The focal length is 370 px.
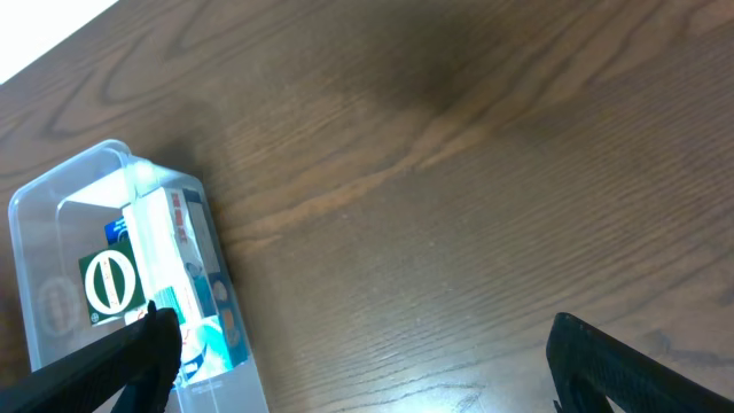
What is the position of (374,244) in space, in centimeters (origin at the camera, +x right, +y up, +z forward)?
(0.9, -3.5, 32.2)

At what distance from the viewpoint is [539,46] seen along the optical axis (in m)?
0.300

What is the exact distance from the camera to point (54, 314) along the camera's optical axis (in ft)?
1.023

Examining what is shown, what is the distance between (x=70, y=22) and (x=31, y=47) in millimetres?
63

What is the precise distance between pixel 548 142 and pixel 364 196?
0.510 feet

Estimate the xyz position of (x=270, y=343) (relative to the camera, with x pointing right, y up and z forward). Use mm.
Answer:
(-86, -127, 340)

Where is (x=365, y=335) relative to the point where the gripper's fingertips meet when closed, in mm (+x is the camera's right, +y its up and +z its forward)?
(2, -76, 221)

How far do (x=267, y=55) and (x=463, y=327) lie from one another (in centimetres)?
31.3

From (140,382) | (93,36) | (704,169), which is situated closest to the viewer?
(140,382)

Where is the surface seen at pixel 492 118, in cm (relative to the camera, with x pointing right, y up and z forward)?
(10.6, 7.1, 30.5)

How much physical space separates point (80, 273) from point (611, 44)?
1.621ft

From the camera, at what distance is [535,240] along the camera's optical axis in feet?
0.942

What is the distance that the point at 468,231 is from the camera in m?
0.302

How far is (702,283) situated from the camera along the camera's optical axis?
0.836 ft

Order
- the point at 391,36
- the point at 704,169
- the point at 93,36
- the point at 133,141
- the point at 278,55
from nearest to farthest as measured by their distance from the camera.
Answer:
the point at 704,169, the point at 391,36, the point at 278,55, the point at 133,141, the point at 93,36

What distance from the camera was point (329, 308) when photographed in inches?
12.89

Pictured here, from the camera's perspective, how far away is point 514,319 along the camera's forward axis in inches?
11.25

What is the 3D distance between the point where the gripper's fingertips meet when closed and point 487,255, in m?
0.224

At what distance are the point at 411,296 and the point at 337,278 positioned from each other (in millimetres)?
66

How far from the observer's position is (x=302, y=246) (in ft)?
1.116

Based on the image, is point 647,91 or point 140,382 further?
point 647,91

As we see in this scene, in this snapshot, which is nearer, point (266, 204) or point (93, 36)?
point (266, 204)

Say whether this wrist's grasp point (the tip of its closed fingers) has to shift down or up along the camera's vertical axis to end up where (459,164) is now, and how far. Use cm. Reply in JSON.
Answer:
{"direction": "up", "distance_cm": 6.8}

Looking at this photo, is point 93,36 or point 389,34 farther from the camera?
point 93,36

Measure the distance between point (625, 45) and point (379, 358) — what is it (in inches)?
12.41

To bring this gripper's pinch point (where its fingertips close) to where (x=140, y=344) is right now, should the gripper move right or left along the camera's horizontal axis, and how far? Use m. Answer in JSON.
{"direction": "left", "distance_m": 0.047}

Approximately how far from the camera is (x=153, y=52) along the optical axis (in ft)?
1.361
